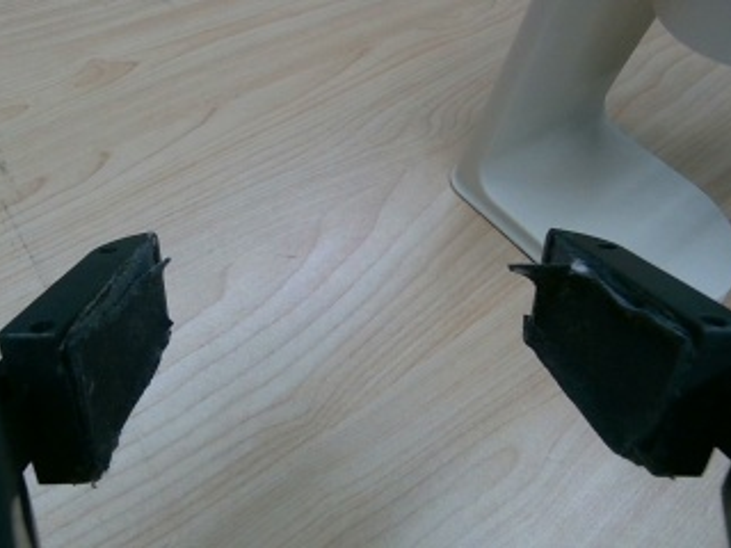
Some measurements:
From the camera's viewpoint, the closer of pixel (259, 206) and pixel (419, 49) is pixel (259, 206).
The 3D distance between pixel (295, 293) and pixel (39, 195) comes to 136 millimeters.
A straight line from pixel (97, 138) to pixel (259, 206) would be 99 millimeters long.
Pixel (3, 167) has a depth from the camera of 232 millimeters.
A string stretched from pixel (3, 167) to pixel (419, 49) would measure 257 millimeters.
